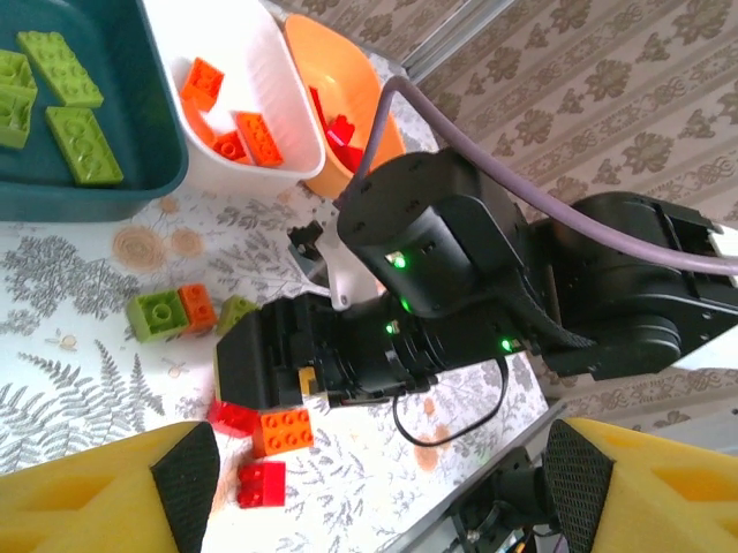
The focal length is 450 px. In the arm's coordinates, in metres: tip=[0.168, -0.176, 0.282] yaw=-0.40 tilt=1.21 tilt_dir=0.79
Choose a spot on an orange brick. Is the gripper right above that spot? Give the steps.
Orange brick: at (285, 431)
Where the gripper would land: (48, 533)
Gap right in the image ≈ 0.137 m
Gap up in the image ≈ 0.079 m
Image right, in the arm's axes = (cos(yaw), sin(yaw)) = (cos(-0.40), sin(-0.40)) = (0.921, -0.389)
Image up, in the arm's axes = (-sin(yaw), cos(yaw)) = (0.389, 0.921)
Move = gap right × image right + gap up × image up = 0.137 × (0.921, -0.389) + 0.079 × (0.389, 0.921) = (0.157, 0.019) m
New position = tip + move = (0.168, -0.176) + (0.157, 0.019) = (0.325, -0.157) m
Length of the move = √(0.157² + 0.019²) = 0.158 m
Lined up (within 0.02 m)? 0.158 ≥ 0.02, so no
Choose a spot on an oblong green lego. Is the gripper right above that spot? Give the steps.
Oblong green lego: at (157, 316)
Where the gripper would land: (48, 533)
Gap right in the image ≈ 0.016 m
Gap up in the image ≈ 0.138 m
Image right, in the arm's axes = (cos(yaw), sin(yaw)) = (cos(-0.40), sin(-0.40)) = (0.921, -0.389)
Image up, in the arm's axes = (-sin(yaw), cos(yaw)) = (0.389, 0.921)
Move = gap right × image right + gap up × image up = 0.016 × (0.921, -0.389) + 0.138 × (0.389, 0.921) = (0.068, 0.121) m
New position = tip + move = (0.168, -0.176) + (0.068, 0.121) = (0.236, -0.055) m
Length of the move = √(0.068² + 0.121²) = 0.139 m
Lined up (within 0.02 m)? 0.139 ≥ 0.02, so no
